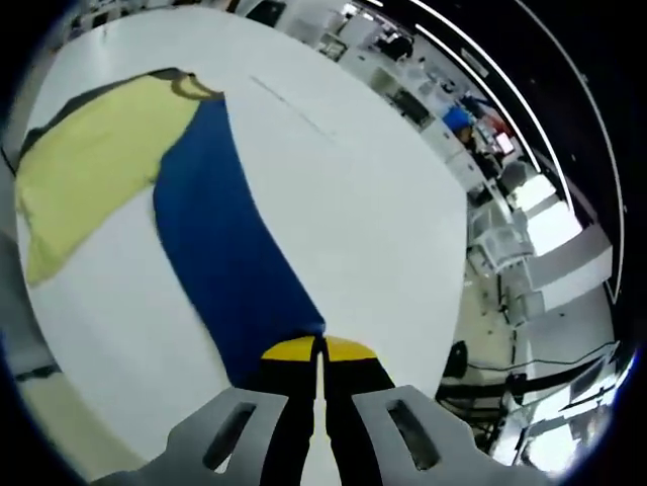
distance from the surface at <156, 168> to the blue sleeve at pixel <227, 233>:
0.138 m
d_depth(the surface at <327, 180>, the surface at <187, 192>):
0.129 m
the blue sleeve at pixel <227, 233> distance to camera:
0.211 m
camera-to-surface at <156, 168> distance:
0.199 m
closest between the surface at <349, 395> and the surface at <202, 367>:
The surface at <349, 395>
